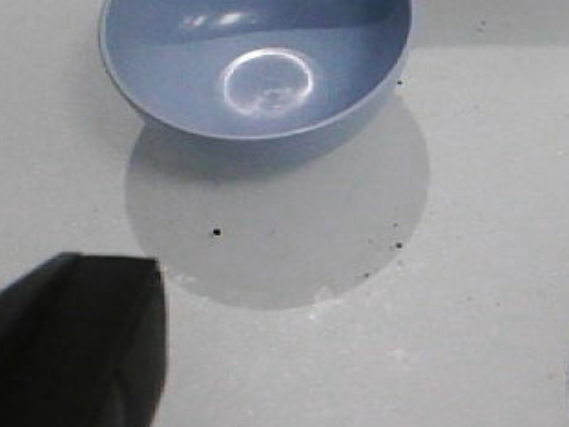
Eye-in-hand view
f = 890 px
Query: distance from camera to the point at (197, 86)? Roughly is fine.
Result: 42 cm
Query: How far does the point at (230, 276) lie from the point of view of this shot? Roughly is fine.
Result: 38 cm
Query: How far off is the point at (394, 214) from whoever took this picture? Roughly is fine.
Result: 39 cm
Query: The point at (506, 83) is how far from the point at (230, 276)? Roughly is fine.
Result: 16 cm
